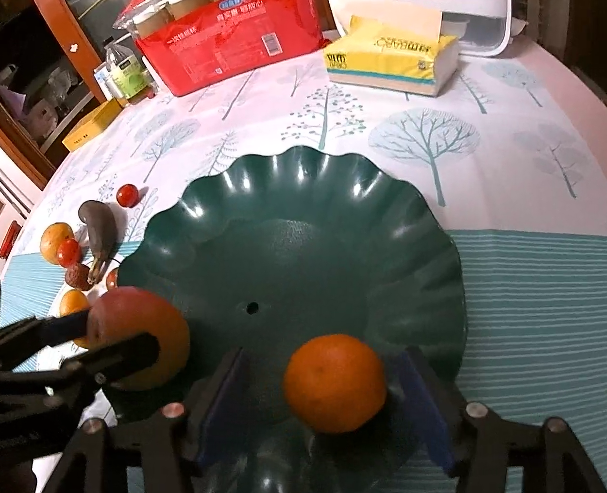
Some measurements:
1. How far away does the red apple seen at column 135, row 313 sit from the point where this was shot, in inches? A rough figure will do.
5
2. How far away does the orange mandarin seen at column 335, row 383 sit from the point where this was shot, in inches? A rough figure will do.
4
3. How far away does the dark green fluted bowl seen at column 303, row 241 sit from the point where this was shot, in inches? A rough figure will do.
8
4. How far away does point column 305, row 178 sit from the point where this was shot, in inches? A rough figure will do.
8
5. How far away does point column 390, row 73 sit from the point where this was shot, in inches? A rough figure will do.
11
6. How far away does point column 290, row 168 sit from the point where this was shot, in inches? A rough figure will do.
9
